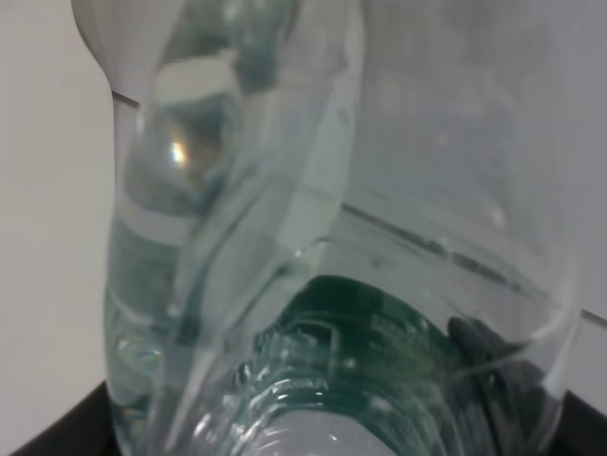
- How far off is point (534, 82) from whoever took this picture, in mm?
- Approximately 216 mm.
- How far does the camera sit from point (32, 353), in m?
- 0.301 m or so.
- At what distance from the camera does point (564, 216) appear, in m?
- It's roughly 0.232 m from the lens.
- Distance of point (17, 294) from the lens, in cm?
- About 26.7 cm.
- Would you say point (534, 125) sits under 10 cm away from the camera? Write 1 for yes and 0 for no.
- 0
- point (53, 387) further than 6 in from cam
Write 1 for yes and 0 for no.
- 1
